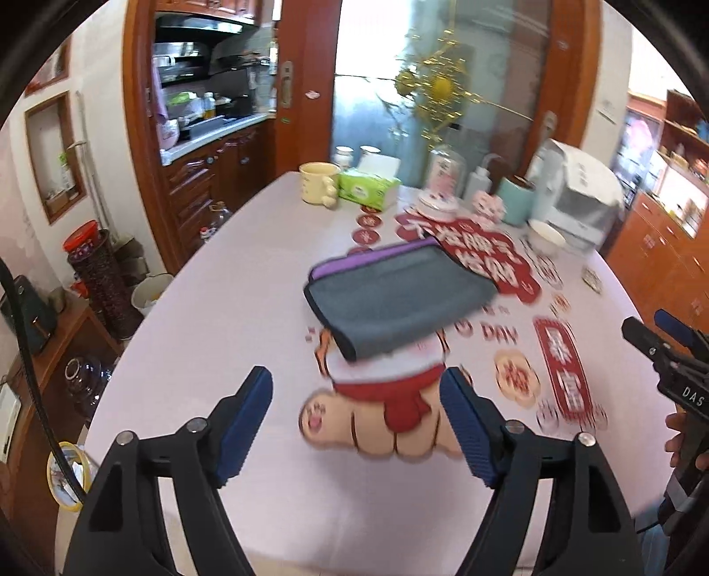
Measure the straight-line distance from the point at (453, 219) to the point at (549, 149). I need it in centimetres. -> About 38.7 centimetres
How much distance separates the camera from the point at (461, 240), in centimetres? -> About 57.8 centimetres
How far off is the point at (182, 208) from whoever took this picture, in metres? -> About 1.205 metres
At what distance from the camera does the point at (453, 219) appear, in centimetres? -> About 64.8 centimetres
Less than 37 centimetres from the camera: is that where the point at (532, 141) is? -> Nope
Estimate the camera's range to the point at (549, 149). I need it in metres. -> About 0.535 metres
